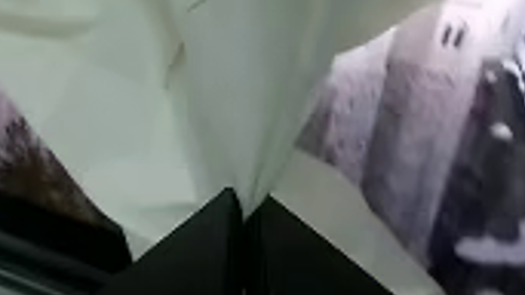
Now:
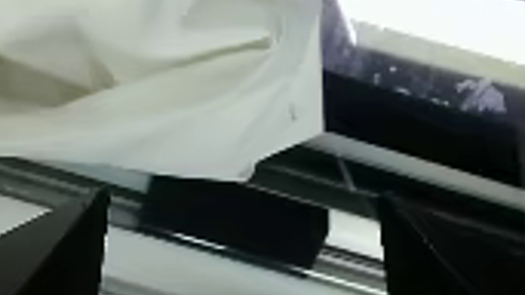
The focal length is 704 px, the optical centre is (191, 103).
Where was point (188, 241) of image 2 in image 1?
out of view
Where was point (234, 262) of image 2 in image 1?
out of view
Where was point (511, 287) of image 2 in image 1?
on the gripper
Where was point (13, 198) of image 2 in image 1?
out of view
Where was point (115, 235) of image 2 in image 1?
out of view
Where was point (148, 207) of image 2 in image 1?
out of view
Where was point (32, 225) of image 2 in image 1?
on the gripper
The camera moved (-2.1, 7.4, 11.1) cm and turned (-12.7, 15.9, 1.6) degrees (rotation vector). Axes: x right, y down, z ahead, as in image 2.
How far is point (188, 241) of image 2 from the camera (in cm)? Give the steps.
Same point in image 1: out of view, so can't triangulate
Depth by eye ≈ 38.2 cm
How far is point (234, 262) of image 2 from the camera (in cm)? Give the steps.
Same point in image 1: out of view, so can't triangulate
Depth by eye ≈ 38.7 cm
